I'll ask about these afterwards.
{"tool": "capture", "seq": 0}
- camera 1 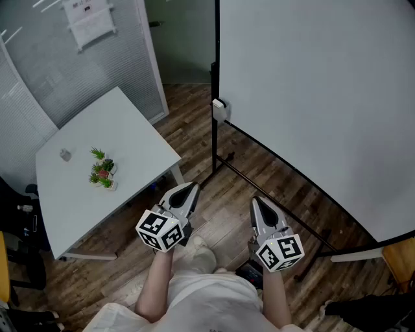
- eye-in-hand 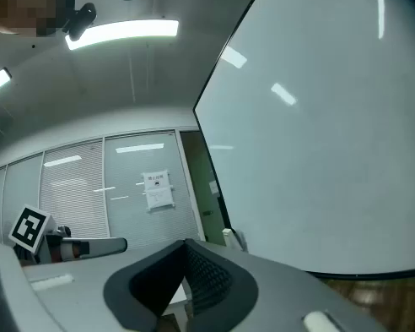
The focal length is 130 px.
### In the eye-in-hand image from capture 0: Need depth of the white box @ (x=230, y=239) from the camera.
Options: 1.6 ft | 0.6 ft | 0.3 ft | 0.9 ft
1.6 ft

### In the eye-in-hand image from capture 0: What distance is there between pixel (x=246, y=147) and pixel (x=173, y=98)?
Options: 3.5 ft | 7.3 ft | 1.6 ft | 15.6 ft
7.3 ft

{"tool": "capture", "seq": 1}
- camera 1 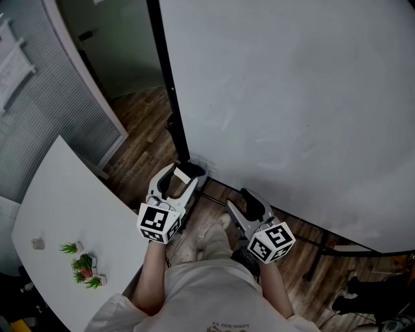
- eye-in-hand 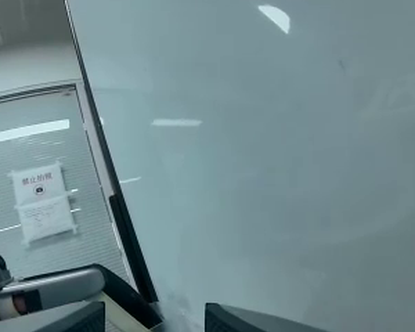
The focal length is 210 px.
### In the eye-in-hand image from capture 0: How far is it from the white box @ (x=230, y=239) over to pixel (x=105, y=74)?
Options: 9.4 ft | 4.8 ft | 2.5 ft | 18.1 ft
9.4 ft

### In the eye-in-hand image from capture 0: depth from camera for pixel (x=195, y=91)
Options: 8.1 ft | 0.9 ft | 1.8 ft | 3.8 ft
8.1 ft

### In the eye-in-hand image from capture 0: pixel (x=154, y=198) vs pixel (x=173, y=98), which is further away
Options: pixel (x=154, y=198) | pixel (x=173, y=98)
pixel (x=173, y=98)

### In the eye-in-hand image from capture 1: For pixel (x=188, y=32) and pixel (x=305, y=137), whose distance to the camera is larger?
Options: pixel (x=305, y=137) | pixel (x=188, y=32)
pixel (x=188, y=32)

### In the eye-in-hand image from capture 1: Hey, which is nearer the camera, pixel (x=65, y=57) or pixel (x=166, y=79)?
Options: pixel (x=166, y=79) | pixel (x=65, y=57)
pixel (x=166, y=79)

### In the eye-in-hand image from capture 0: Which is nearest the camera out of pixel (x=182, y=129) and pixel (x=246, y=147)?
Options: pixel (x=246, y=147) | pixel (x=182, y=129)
pixel (x=246, y=147)

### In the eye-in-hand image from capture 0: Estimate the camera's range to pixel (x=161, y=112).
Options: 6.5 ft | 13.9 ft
6.5 ft

